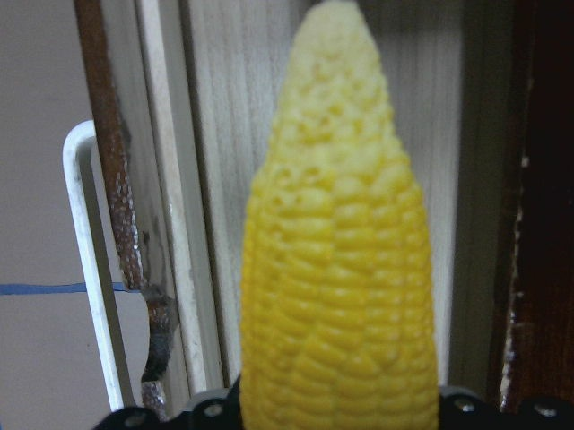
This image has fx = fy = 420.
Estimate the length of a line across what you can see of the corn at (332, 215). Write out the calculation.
Physical size ~ 4.8 cm
Opposite edges: (247, 215), (425, 215)
Apparent size = 425 - 247 = 178 px
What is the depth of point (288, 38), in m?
0.188
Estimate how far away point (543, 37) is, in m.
0.141
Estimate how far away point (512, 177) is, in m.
0.160
